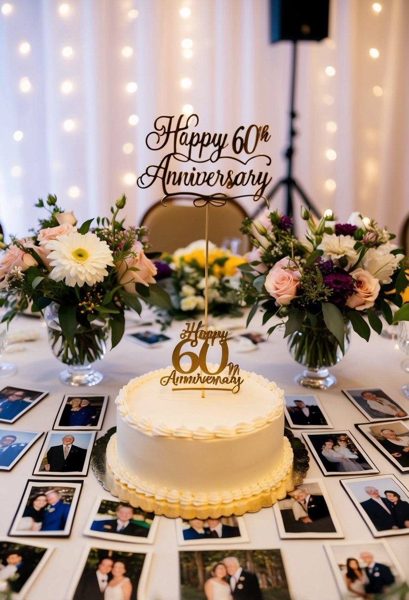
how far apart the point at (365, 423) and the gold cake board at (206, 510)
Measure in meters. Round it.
about 0.34 meters

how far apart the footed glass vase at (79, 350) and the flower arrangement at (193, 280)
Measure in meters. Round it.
about 0.41 meters

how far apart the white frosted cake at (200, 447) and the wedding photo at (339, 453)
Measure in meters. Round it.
about 0.23 meters

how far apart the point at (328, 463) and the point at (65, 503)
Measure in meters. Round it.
about 0.37 meters

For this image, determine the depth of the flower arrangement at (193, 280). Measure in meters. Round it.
about 1.73 meters

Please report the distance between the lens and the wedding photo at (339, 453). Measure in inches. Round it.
about 46 inches

